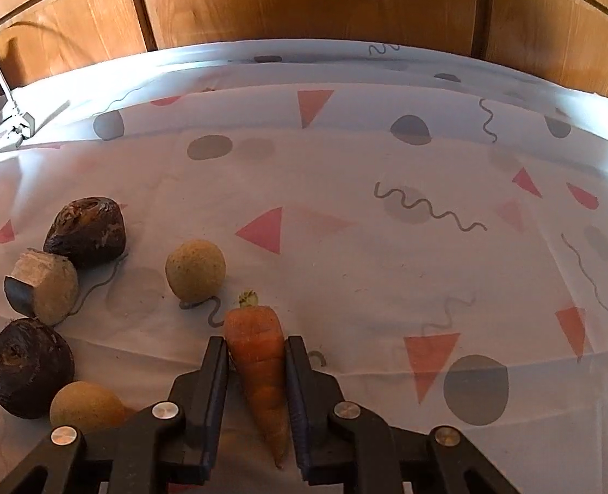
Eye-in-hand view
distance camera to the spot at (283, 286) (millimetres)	144
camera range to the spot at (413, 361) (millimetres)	120
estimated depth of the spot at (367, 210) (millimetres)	176
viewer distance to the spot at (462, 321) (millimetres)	131
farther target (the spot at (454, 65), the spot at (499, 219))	spot at (454, 65)
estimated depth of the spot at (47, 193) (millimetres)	188
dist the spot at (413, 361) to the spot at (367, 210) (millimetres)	85
